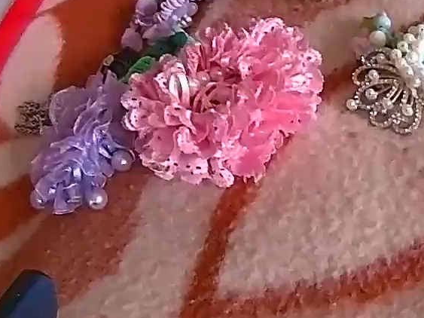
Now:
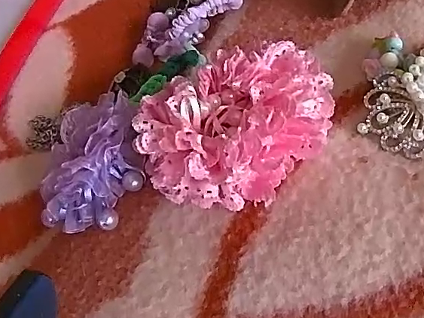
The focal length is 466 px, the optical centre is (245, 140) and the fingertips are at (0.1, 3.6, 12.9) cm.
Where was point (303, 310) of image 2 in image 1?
[295, 285]
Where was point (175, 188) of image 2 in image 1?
[164, 164]
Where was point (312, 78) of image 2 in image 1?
[301, 54]
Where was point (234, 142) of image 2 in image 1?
[223, 116]
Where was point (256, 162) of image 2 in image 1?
[245, 136]
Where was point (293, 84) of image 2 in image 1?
[281, 59]
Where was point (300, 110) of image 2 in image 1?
[289, 84]
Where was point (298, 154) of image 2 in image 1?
[288, 129]
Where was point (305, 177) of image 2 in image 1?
[295, 152]
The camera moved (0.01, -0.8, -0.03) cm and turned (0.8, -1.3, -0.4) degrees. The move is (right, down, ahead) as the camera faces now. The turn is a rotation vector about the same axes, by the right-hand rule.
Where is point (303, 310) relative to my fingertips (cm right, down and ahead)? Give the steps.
In image 1: (295, 285)
Lens distortion: too large to triangulate
Depth by eye ≈ 17.2 cm
Right of the camera ≈ 2.3 cm
Down from the camera ≈ 6.6 cm
From the fingertips = (right, down, depth) - fingertips = (2.3, 6.6, 17.2) - (0.1, 3.6, 12.9) = (2.2, 3.0, 4.3) cm
Between the fingers? no
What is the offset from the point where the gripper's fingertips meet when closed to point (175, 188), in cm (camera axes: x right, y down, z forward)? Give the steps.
In image 1: (164, 164)
Lens distortion: small
With the camera's turn undone = (164, 164) rotated by (-0.8, 1.3, 0.4) degrees = (175, 170)
Disparity in y = 170 - 188 = -18 px
Pixels from centre = 170 - 140 = 30 px
Depth = (focal length · move down - pixels from centre · move ahead) / disparity = (466 · (-0.8) - 30 · (-0.03)) / (-18) = (-372.8 - (-0.9)) / (-18) = -371.9 / (-18) = 20.7 cm
Right of the camera = (x - centre x) · depth / focal length = (175 - 245) · 20.7 / 466 = -3.1 cm
Down from the camera = (y - centre y) · depth / focal length = (188 - 140) · 20.7 / 466 = 2.1 cm
From the fingertips = (right, down, depth) - fingertips = (-3.1, 2.1, 20.7) - (0.1, 3.6, 12.9) = (-3.2, -1.5, 7.8) cm
Between the fingers? no
